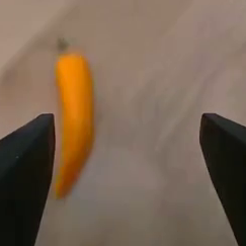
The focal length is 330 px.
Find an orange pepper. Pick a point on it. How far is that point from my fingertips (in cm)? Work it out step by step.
Where the fingertips would meet: pixel (129, 134), depth ≈ 11.0 cm
Orange pepper: pixel (73, 123), depth ≈ 12.2 cm
Ahead = object depth − fingertip depth = 12.2 − 11.0 = 1.2 cm
Right of the fingertips ≈ -2.0 cm
Down from the fingertips ≈ -0.2 cm
Straight-line distance = √(ahead² + right² + down²) = √(1.2² + (-2.0)² + (-0.2)²) = 2.3 cm
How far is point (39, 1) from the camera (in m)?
0.158
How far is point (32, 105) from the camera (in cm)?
13.3
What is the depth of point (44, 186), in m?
0.092
